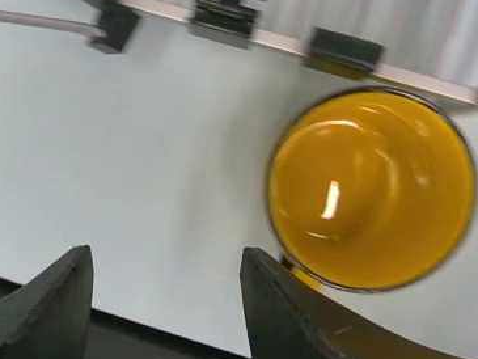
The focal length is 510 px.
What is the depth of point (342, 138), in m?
0.284
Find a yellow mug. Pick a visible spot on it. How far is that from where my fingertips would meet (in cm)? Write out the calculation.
Where the fingertips would meet: pixel (165, 260), depth ≈ 14.9 cm
Yellow mug: pixel (371, 186), depth ≈ 28.6 cm
Ahead = object depth - fingertip depth = 28.6 - 14.9 = 13.7 cm
Right of the fingertips ≈ 11.4 cm
Down from the fingertips ≈ -2.6 cm
Distance = √(ahead² + right² + down²) = √(13.7² + 11.4² + (-2.6)²) = 18.0 cm
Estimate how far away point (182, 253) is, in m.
0.313
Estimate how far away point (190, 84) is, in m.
0.303
